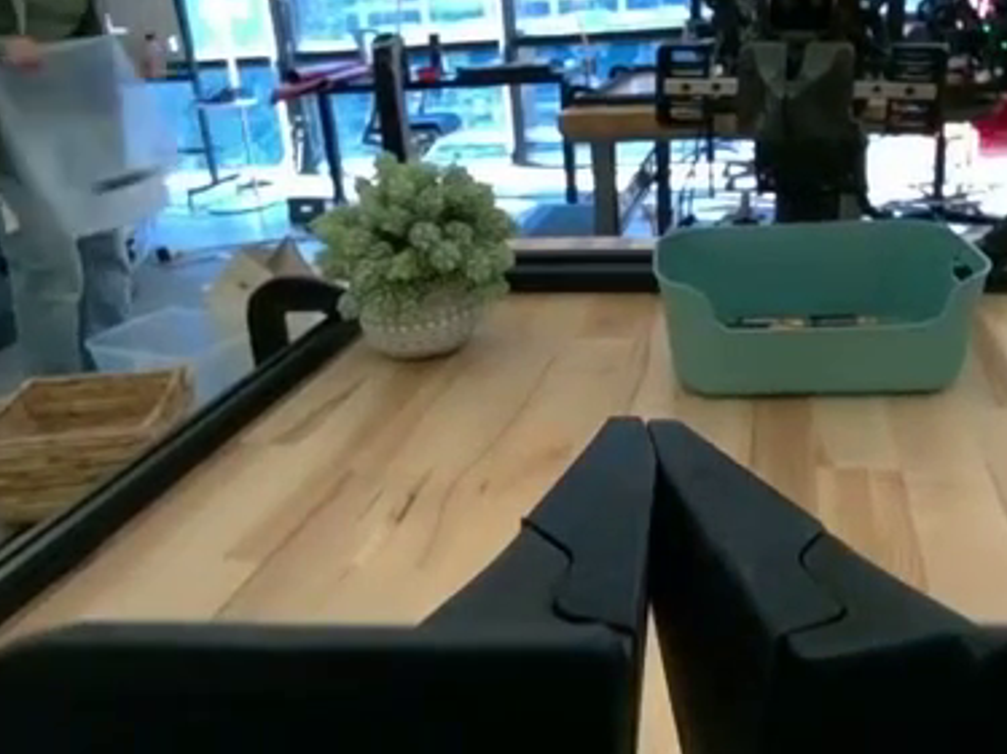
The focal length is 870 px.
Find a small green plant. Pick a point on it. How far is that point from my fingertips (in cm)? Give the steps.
Where the fingertips would meet: at (653, 463), depth: about 11.0 cm
Small green plant: at (417, 245), depth: about 58.2 cm
Forward = object depth - fingertip depth = 58.2 - 11.0 = 47.2 cm
Right of the fingertips: about -11.4 cm
Down from the fingertips: about -6.3 cm
Total distance = sqrt(forward^2 + right^2 + down^2) = sqrt(47.2^2 + (-11.4)^2 + (-6.3)^2) = 49.0 cm
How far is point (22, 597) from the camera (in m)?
0.364
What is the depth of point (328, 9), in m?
3.445
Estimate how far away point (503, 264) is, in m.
0.612
